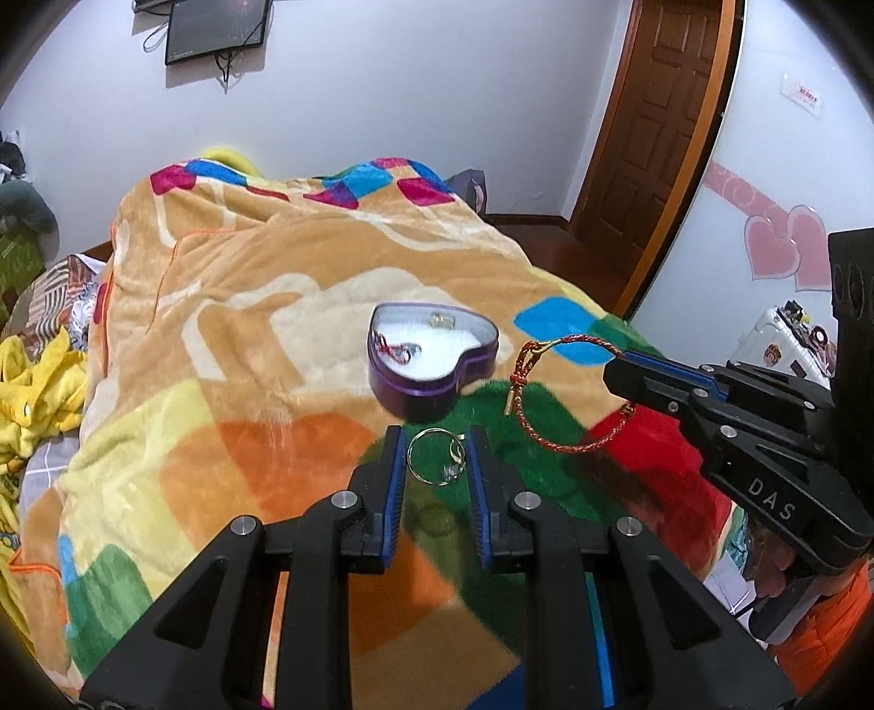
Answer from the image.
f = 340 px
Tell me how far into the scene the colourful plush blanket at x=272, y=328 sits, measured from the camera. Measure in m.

0.257m.

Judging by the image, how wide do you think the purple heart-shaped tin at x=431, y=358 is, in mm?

93mm.

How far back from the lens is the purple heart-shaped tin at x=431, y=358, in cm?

23.9cm.

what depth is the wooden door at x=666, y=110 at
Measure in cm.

112.1cm.

